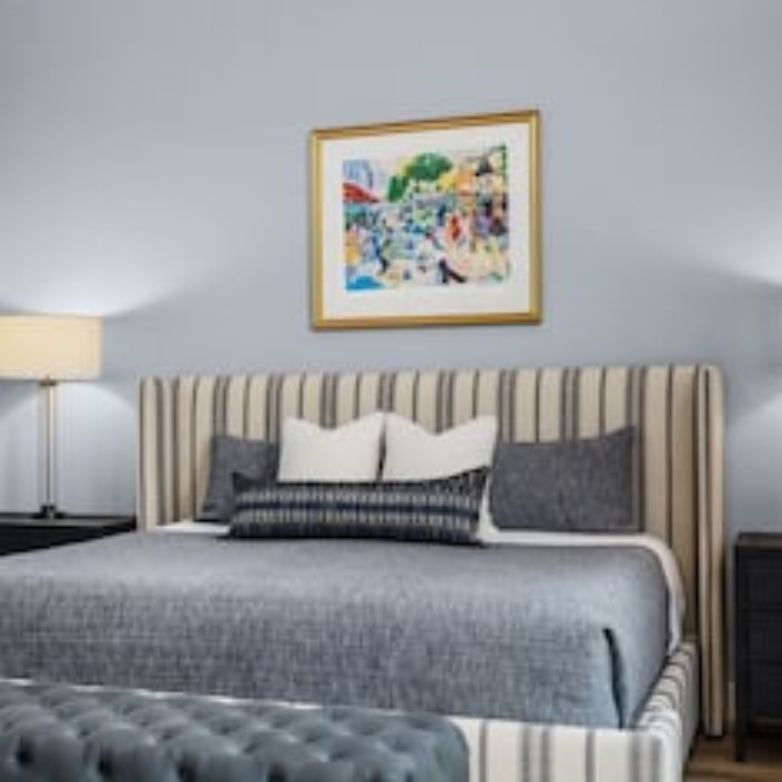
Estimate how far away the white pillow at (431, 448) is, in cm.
463.3
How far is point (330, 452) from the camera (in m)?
4.785
